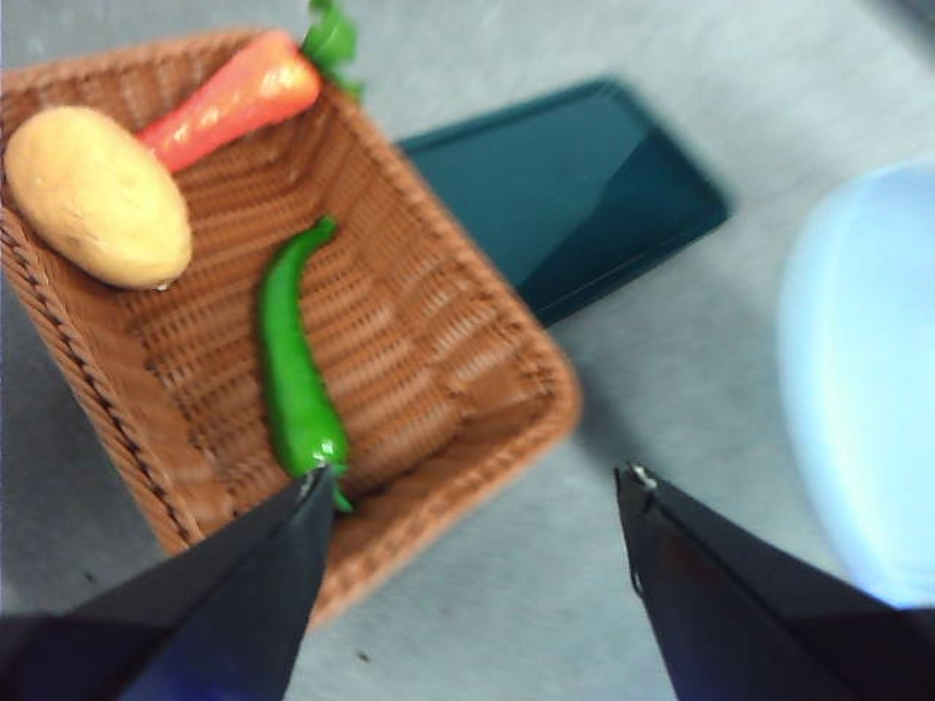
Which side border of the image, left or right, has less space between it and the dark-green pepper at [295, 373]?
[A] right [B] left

B

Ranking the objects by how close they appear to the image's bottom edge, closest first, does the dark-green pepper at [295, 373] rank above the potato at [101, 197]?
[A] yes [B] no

A

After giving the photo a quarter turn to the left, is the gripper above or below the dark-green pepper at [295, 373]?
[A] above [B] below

A

